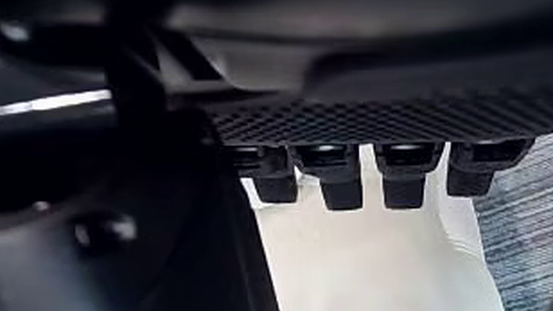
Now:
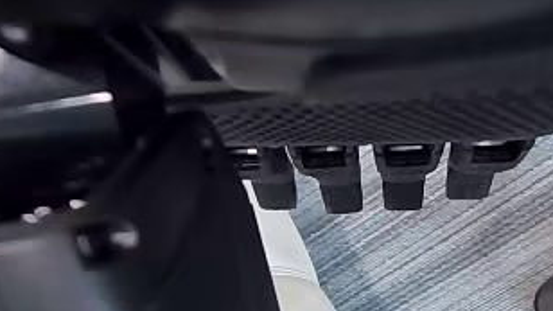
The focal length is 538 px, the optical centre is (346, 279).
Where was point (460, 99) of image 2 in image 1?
on the gripper
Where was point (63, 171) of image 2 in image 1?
on the gripper
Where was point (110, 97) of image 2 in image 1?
on the gripper
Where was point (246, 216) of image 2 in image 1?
on the gripper
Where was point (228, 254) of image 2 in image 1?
on the gripper
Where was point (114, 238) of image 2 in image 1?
on the gripper
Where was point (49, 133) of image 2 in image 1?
on the gripper
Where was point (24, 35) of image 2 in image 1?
on the gripper
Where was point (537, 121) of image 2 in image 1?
on the gripper
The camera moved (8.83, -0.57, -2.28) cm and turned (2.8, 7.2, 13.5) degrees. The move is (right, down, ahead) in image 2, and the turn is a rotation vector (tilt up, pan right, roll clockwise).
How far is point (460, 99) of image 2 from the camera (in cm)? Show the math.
In image 1: it moves with the camera, so can't triangulate
Estimated depth: about 6.0 cm
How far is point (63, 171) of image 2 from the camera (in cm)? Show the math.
In image 1: it moves with the camera, so can't triangulate
Estimated depth: about 5.0 cm
